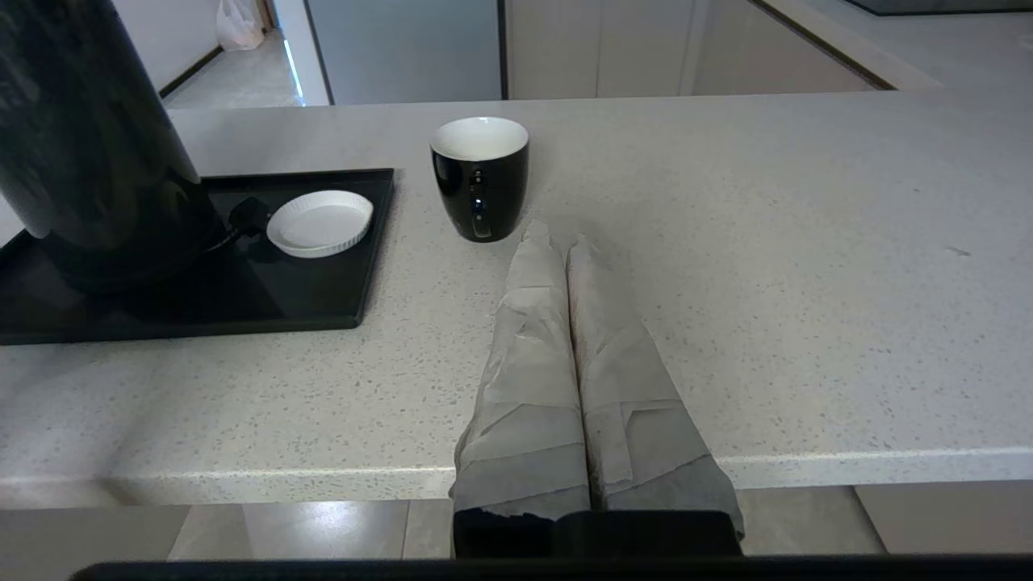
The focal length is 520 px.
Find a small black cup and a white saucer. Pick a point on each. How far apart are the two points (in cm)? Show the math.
Small black cup: at (478, 144), depth ≈ 50.3 cm
White saucer: at (317, 227), depth ≈ 51.8 cm
Offset in the image plane ≈ 18.0 cm
Depth offset = 51.8 − 50.3 = 1.5 cm
Distance = √(offset in the image plane² + depth offset²) = √(18.0² + 1.5²) = 18.1 cm
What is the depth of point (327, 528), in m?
1.060
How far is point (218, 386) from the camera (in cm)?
37.7
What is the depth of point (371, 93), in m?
1.831
